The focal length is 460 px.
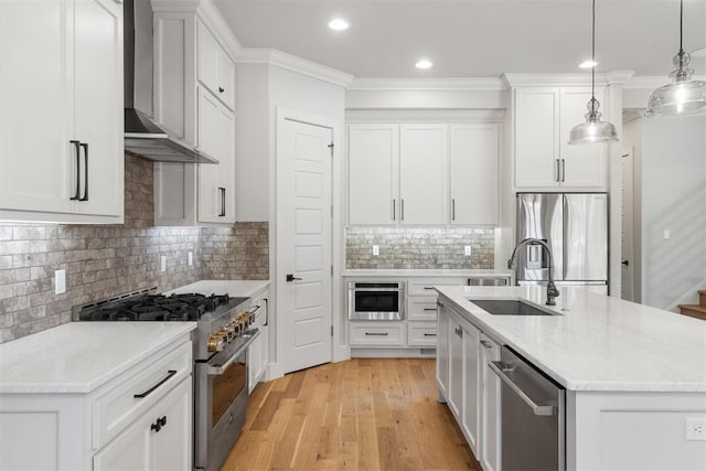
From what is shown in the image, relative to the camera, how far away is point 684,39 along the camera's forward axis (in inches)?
158

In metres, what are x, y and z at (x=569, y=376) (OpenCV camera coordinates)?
(0.67, 0.44, 1.42)

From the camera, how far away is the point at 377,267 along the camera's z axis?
542 cm

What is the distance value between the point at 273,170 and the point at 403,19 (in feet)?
5.52

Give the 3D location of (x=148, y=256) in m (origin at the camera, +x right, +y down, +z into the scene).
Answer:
(-1.41, 0.14, 3.15)

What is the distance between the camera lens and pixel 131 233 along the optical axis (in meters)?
2.95

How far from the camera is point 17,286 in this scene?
6.32 feet

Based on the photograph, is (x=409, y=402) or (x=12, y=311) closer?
(x=12, y=311)

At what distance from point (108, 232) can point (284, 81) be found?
2.29m

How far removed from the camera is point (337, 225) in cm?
466

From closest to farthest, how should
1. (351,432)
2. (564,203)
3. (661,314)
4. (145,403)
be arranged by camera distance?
(145,403)
(661,314)
(351,432)
(564,203)

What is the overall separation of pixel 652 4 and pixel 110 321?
4.13 meters

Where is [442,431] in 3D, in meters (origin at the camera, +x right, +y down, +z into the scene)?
(0.61, 1.33, 3.10)

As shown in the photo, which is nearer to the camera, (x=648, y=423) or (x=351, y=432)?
(x=648, y=423)

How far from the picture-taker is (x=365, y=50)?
416cm

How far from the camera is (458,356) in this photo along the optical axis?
290 centimetres

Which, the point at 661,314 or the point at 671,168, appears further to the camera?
the point at 671,168

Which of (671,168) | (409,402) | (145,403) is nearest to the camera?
(145,403)

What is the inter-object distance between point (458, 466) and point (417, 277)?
7.77 feet

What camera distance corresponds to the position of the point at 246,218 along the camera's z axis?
4.17 metres

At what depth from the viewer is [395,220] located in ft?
16.9

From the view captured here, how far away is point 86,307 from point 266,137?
226 centimetres

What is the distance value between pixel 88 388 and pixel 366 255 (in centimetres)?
418
